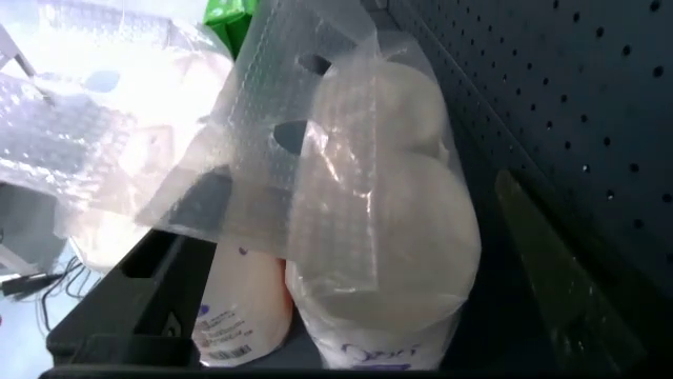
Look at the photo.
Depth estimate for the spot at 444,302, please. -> Close to 11.6 cm.
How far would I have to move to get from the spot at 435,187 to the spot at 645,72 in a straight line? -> Looks like 17.9 cm.
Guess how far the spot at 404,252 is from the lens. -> I'd estimate 12.5 cm.
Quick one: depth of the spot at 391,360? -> I'd say 13.2 cm.
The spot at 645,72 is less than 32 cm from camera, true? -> Yes.
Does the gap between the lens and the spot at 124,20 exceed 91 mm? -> Yes.
